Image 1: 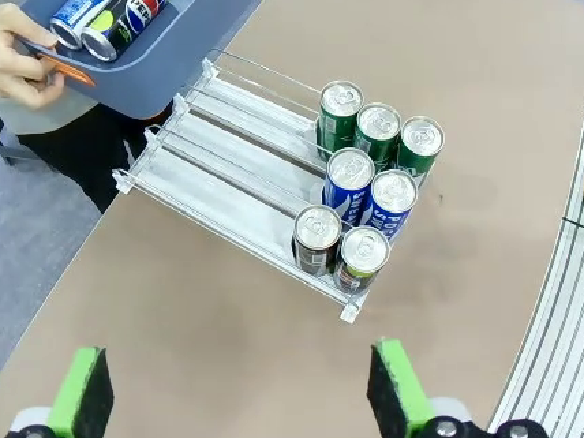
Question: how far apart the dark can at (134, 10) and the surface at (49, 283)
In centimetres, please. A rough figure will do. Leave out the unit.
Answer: 130

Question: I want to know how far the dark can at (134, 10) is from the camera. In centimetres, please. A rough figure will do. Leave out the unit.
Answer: 49

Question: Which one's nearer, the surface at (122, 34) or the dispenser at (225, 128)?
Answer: surface at (122, 34)

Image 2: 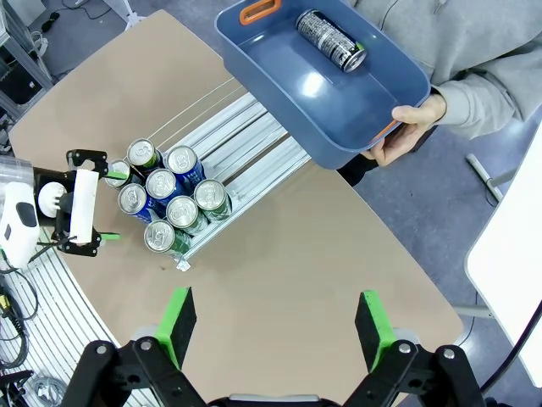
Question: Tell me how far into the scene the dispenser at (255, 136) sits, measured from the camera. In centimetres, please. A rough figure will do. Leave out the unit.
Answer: 65

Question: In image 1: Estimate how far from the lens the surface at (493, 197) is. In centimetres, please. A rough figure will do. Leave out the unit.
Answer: 67

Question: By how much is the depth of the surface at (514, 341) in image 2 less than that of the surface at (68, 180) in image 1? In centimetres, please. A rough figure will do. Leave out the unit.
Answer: 110

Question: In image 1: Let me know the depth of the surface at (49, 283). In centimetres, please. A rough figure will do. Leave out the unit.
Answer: 152

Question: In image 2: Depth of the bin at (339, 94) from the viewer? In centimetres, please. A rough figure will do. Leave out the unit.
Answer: 44

